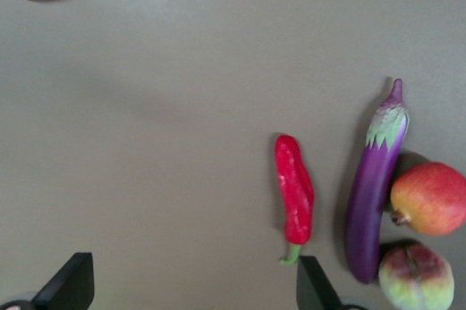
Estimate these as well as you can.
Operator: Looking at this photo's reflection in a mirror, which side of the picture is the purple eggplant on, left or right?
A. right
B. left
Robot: B.
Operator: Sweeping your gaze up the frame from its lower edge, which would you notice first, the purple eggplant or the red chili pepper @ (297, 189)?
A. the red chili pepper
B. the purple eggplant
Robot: A.
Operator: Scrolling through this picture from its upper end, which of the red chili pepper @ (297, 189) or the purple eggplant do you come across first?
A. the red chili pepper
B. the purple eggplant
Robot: B.
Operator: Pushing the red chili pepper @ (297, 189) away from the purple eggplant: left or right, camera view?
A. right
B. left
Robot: B.
